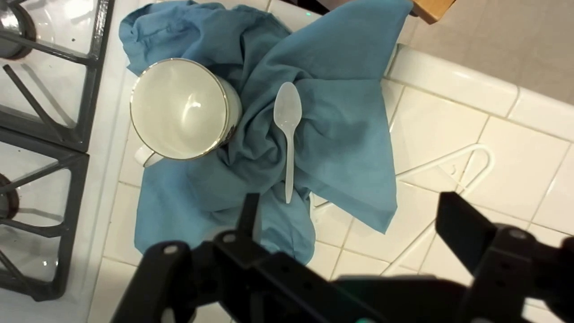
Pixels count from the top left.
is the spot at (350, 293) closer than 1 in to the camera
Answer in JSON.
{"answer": false}

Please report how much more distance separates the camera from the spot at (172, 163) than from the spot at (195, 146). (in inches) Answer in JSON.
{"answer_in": 3.9}

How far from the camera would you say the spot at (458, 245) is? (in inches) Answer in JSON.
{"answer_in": 5.5}

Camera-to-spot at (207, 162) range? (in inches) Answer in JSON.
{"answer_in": 14.1}

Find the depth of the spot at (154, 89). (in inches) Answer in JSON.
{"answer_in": 12.0}

